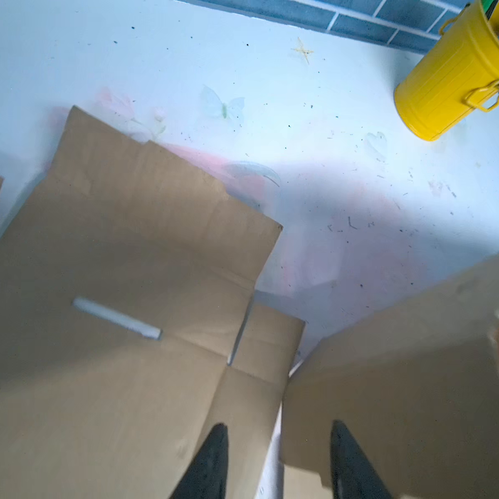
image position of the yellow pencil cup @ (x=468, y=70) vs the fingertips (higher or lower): higher
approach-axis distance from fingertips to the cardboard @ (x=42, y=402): 54 millimeters
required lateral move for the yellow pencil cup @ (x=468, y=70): right
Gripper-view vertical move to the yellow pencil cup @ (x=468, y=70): up
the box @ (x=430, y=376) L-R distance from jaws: right 61 millimeters
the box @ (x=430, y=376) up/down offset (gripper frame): up 5 millimeters
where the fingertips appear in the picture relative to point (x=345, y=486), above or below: above
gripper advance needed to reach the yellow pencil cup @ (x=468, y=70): 315 millimeters
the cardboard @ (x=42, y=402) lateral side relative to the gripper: left
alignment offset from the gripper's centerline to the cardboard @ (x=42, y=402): left 135 millimeters and down 48 millimeters
